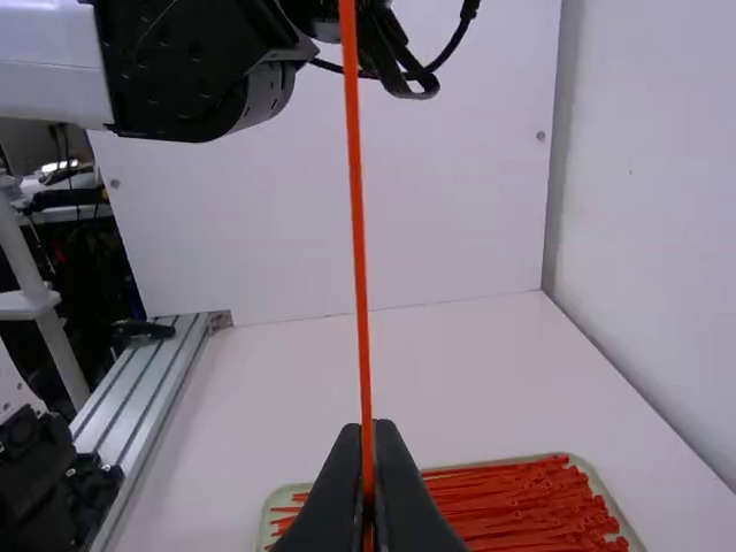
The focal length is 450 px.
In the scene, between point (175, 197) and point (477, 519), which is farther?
point (175, 197)

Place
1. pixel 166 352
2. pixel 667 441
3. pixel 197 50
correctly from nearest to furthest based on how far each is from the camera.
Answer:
1. pixel 197 50
2. pixel 667 441
3. pixel 166 352

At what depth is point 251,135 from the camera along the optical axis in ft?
2.403

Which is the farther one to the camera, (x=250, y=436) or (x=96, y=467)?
(x=250, y=436)

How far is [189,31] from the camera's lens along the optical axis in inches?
6.76

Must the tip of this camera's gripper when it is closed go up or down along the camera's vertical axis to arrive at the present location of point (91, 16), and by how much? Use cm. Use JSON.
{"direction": "up", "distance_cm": 14.0}

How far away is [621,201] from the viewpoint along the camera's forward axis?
65.5 cm

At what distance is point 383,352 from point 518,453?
279mm

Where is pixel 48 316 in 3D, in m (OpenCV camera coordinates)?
(-0.769, 0.085, 1.071)

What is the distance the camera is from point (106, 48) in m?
0.181

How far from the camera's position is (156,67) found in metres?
0.180

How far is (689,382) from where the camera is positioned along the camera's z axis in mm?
558

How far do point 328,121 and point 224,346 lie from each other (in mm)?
433

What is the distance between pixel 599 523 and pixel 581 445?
11.4 cm

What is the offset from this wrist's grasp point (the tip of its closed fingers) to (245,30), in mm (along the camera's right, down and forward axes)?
(-47, -129, 73)

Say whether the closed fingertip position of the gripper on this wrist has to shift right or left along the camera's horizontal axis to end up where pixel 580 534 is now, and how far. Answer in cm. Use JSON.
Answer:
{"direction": "right", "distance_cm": 20.3}

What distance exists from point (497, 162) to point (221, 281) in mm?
542

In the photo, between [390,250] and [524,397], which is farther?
[390,250]

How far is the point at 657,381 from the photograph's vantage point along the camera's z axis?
0.614 meters

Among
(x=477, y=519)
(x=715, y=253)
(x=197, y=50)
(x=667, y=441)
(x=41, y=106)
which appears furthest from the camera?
(x=667, y=441)

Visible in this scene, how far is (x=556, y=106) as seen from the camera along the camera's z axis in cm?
77.0

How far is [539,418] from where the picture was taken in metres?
0.593

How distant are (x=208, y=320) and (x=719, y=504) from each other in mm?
786

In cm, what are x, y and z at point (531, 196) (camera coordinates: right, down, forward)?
(29.6, -15.6, 82.1)

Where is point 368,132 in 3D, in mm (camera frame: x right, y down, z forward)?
(-2, -246, 748)

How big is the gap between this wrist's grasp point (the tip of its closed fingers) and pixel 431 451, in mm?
499

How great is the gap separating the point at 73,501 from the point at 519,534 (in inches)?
18.08
